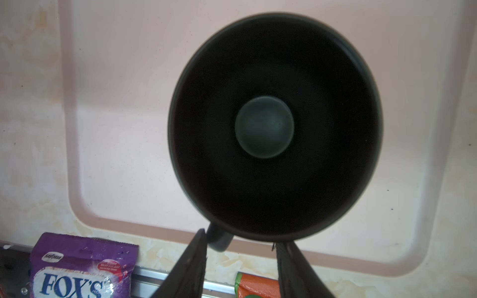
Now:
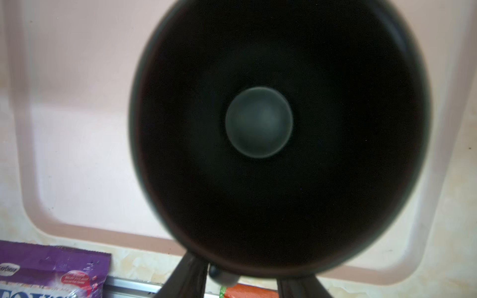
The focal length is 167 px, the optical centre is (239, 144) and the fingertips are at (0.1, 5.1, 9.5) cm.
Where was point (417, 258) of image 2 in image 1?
[422, 250]
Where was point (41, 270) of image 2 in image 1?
[81, 258]
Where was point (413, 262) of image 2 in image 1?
[418, 254]
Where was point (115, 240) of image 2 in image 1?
[144, 232]
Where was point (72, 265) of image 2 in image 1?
[106, 254]
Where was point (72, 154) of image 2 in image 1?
[108, 156]
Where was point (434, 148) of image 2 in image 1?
[432, 145]
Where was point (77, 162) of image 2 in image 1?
[112, 164]
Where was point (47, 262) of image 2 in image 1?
[86, 251]
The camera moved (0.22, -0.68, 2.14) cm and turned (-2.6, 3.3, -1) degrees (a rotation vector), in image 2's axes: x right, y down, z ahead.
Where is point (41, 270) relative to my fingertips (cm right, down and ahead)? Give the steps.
Same point in image 1: (81, 258)
Lens distortion: small
Without the rotation = (81, 258) rotated by (2.6, -3.3, 1) degrees = (65, 251)
Shift in x = 65 - 41 = 24 px
Pixels from centre = 65 - 239 = -174 px
Depth = (focal length * move right - pixels from centre * move ahead) / shift = (167 * 0.22 - (-174) * 2.14) / 24 = (36.74 - (-372.36)) / 24 = 409.1 / 24 = 17.0 cm
Right of the camera ~ -20.1 cm
Down from the camera ~ 12.0 cm
From the fingertips = (right, down, depth) - fingertips = (-20.1, 12.0, 17.0) - (0.1, 5.1, 9.5) = (-20.2, 6.9, 7.5) cm
Would closing now pinch that exact spot? no
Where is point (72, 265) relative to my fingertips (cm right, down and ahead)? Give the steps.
Same point in image 1: (106, 254)
Lens distortion: small
Without the rotation = (106, 254) rotated by (2.6, -3.3, 1) degrees = (92, 246)
Shift in x = 92 - 72 = 20 px
Pixels from centre = 92 - 239 = -147 px
Depth = (focal length * move right - pixels from centre * move ahead) / shift = (167 * 0.22 - (-147) * 2.14) / 20 = (36.74 - (-314.58)) / 20 = 351.32 / 20 = 17.6 cm
Right of the camera ~ -17.6 cm
Down from the camera ~ 11.9 cm
From the fingertips = (right, down, depth) - fingertips = (-17.6, 11.9, 17.6) - (0.1, 5.1, 9.5) = (-17.7, 6.8, 8.1) cm
Would closing now pinch that exact spot? no
